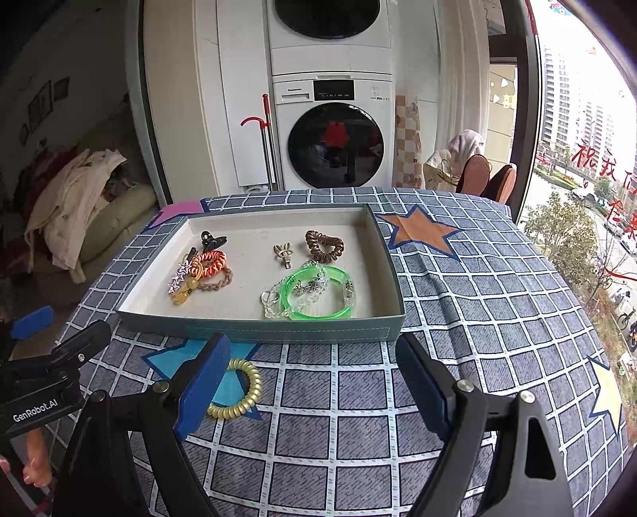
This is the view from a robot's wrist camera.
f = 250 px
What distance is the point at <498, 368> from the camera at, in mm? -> 160 millimeters
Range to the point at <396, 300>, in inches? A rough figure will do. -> 8 inches
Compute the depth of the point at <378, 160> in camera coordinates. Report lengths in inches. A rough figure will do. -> 46 inches
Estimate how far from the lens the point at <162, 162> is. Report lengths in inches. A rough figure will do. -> 35 inches
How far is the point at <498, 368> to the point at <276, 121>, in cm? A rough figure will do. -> 127 centimeters
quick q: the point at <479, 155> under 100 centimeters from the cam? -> yes
